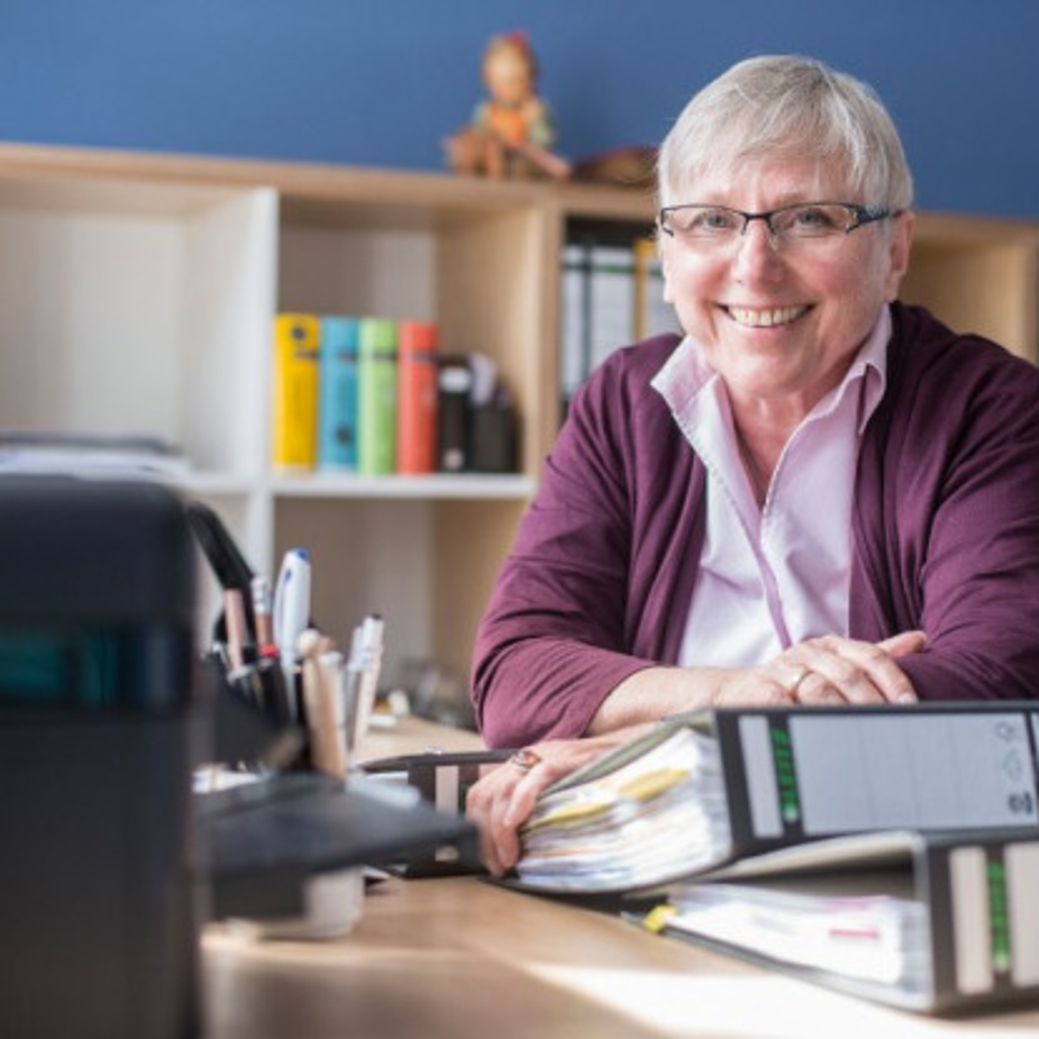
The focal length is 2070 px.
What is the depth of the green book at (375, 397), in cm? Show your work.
Opposite edges: (378, 317), (377, 476)
Physical span across the view ≈ 23.6 cm
Apparent span = √((378 − 377)² + (476 − 317)²) = 159 px
Distance from the camera = focal length × physical span ÷ apparent span = 2070 × 23.6 ÷ 159 = 307.2 cm
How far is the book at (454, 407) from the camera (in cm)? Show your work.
Opposite edges: (454, 356), (454, 472)
Physical span across the view ≈ 17.5 cm
Apparent span = 472 − 356 = 116 px
Distance from the camera = focal length × physical span ÷ apparent span = 2070 × 17.5 ÷ 116 = 312.3 cm
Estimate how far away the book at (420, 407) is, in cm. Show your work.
Opposite edges: (418, 320), (416, 475)
Physical span across the view ≈ 23.3 cm
Apparent span = √((418 − 416)² + (475 − 320)²) = 155 px
Distance from the camera = focal length × physical span ÷ apparent span = 2070 × 23.3 ÷ 155 = 311.2 cm
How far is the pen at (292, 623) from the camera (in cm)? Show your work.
Opposite edges: (294, 549), (288, 680)
Physical span across the view ≈ 8.9 cm
Apparent span = √((294 − 288)² + (680 − 549)²) = 131 px
Distance from the camera = focal length × physical span ÷ apparent span = 2070 × 8.9 ÷ 131 = 140.6 cm
